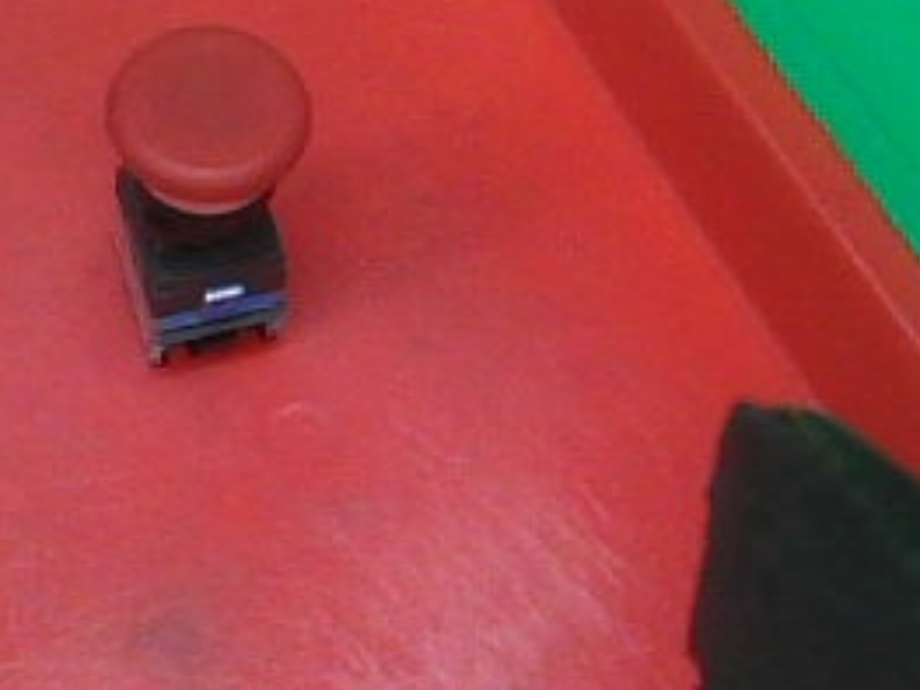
Is the red button less than 0.06 m in width?
(A) Yes (B) No
A
State which way the red button must move sideways for it to be horizontally centred in the photo.
(A) right (B) left
A
